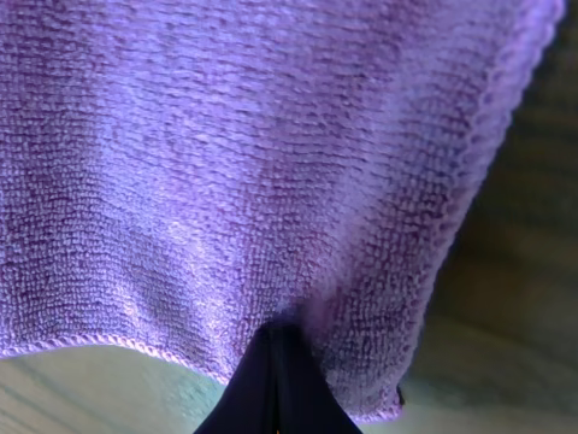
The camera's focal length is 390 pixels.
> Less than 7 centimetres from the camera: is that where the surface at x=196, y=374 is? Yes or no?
no
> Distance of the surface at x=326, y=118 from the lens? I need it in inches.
About 3.0 inches.
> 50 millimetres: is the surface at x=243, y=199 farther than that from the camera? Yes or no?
yes
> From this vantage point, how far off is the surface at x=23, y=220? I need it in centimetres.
About 9.8 centimetres from the camera.
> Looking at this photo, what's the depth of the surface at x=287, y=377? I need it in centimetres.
6.9 centimetres or so.
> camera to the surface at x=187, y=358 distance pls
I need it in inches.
I'd say 4.1 inches.
